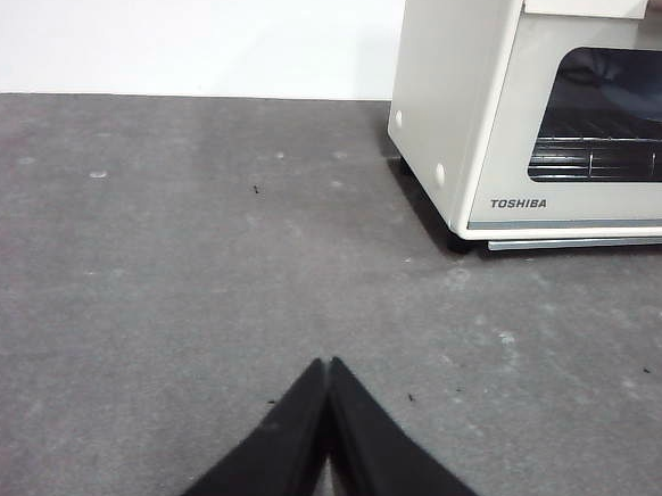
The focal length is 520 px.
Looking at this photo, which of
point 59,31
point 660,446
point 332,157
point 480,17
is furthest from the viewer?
point 59,31

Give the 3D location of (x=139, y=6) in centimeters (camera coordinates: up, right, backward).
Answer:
(29.3, -23.2, -62.7)

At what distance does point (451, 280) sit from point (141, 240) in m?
0.232

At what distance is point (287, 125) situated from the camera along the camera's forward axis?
62.8 cm

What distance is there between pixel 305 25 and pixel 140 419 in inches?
22.14

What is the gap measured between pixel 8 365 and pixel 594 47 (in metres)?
0.377

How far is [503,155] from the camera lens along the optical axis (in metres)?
0.340

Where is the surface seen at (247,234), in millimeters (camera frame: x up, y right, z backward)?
(10, -66, -407)

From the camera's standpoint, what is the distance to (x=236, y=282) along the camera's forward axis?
0.354m

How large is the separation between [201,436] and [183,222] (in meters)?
0.208

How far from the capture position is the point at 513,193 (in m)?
0.359

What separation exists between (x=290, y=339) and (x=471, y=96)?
194 mm

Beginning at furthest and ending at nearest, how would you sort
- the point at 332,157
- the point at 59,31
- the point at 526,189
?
1. the point at 59,31
2. the point at 332,157
3. the point at 526,189

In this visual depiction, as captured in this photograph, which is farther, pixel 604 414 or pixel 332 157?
pixel 332 157

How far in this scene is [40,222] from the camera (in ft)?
1.311

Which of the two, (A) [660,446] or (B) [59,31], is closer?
(A) [660,446]

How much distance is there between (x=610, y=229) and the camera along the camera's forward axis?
38.8cm

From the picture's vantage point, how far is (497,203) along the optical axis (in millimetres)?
362

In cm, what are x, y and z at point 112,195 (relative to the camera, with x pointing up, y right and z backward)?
(4.6, -18.9, -44.6)

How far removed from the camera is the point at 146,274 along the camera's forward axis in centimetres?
35.4

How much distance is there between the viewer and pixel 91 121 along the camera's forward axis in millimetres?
589

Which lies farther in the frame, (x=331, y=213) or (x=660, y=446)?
(x=331, y=213)

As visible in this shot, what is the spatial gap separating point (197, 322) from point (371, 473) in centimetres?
26.0
